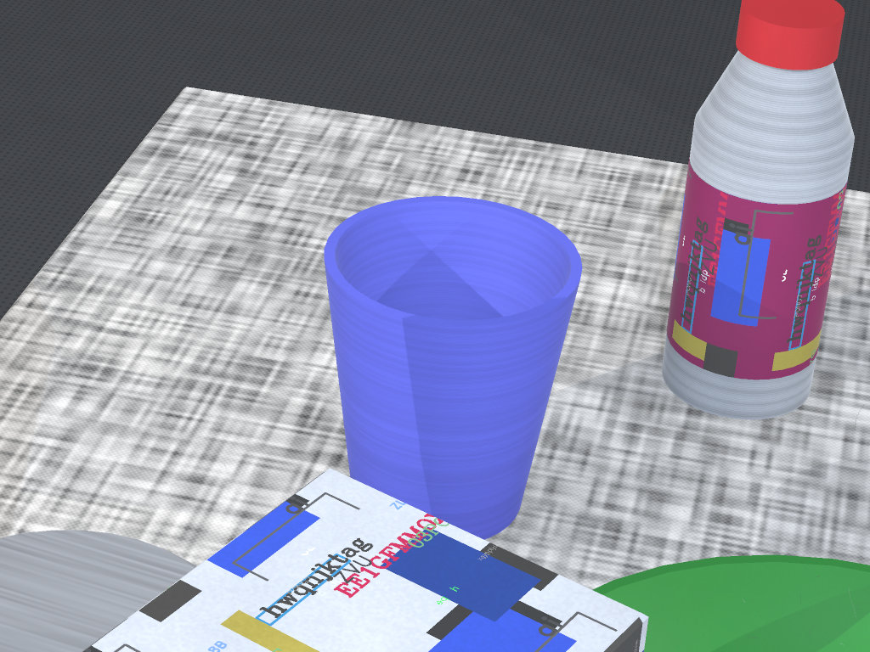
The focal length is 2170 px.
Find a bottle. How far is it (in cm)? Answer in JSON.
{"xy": [761, 216], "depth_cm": 64.0}
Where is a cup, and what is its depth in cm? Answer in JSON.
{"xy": [447, 379], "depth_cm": 57.5}
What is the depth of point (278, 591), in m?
0.347
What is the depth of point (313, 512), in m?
0.365
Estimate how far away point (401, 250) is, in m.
0.623
